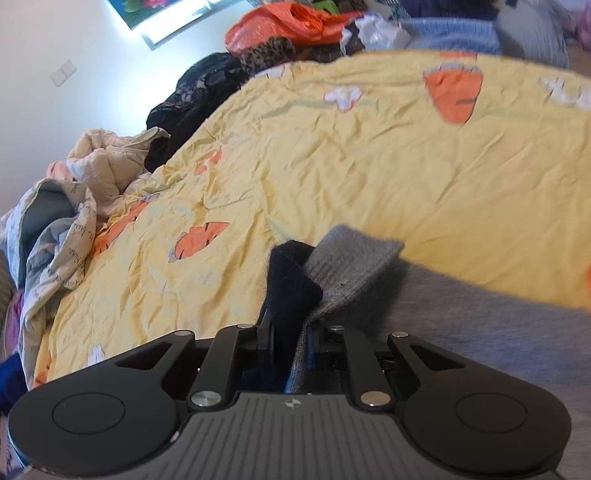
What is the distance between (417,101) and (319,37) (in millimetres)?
536

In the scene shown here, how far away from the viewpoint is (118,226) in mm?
525

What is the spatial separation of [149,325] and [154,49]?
201.7cm

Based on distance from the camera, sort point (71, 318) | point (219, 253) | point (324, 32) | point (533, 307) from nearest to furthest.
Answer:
point (533, 307) < point (219, 253) < point (71, 318) < point (324, 32)

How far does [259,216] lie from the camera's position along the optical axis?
1.011 feet

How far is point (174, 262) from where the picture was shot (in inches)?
12.86

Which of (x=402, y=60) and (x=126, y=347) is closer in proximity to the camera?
(x=126, y=347)

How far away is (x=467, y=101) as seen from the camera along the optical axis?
27.0 cm

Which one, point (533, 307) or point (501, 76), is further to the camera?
point (501, 76)

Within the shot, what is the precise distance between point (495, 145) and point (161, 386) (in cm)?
31.3

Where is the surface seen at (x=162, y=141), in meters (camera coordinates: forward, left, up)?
(0.626, 0.325, 0.245)

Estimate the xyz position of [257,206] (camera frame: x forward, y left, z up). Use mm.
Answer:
(318, 42, 37)

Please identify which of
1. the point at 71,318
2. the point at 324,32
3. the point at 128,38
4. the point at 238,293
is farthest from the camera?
the point at 128,38

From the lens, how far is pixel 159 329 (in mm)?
268

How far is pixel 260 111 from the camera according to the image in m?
0.469

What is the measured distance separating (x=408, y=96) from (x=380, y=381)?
36.8cm

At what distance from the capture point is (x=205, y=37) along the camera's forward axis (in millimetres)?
1637

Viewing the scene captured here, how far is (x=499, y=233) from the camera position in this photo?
17.9 centimetres

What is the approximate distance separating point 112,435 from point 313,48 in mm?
862

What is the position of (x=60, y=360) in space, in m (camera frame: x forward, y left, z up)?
(0.324, 0.387, -0.197)

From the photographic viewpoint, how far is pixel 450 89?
297 millimetres

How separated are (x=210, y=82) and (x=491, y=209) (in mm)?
860

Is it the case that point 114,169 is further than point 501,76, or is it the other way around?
point 114,169
